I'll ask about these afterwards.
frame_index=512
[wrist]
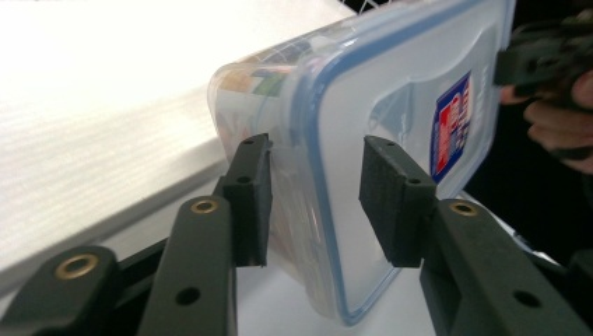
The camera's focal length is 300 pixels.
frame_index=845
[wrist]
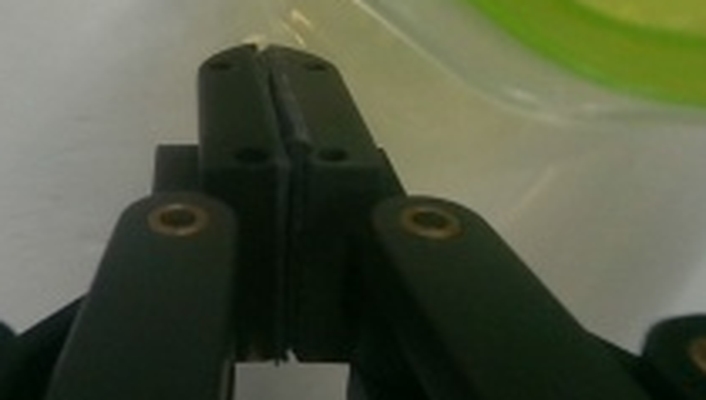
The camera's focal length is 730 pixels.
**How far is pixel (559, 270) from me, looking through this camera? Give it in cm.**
The depth of pixel (559, 270) is 14 centimeters.

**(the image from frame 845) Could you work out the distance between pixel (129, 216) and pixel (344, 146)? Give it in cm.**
The distance from pixel (129, 216) to pixel (344, 146) is 3 centimeters.

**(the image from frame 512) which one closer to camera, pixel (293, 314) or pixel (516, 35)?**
Of pixel (293, 314) and pixel (516, 35), the camera is closer to pixel (516, 35).

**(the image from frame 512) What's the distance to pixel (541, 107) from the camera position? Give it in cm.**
The depth at pixel (541, 107) is 24 centimeters.

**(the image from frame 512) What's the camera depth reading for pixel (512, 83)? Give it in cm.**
Seen from the camera, pixel (512, 83) lies at a depth of 19 centimeters.

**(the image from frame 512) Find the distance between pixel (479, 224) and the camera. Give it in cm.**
Pixel (479, 224) appears at a camera distance of 7 centimeters.

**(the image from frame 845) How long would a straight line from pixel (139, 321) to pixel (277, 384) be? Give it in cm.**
The vector from pixel (139, 321) to pixel (277, 384) has a length of 6 centimeters.

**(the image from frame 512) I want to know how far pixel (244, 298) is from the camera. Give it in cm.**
The camera sees pixel (244, 298) at a depth of 31 centimeters.

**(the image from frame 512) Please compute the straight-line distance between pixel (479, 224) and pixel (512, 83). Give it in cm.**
The Euclidean distance from pixel (479, 224) to pixel (512, 83) measures 17 centimeters.

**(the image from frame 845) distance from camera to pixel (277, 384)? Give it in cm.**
The distance from the camera to pixel (277, 384) comes out to 12 centimeters.

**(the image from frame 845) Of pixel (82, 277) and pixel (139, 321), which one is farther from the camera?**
Between pixel (139, 321) and pixel (82, 277), the greater distance from the camera belongs to pixel (82, 277).

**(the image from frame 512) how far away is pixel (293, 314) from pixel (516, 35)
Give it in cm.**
Measured in 3D, the distance from pixel (516, 35) to pixel (293, 314) is 32 centimeters.

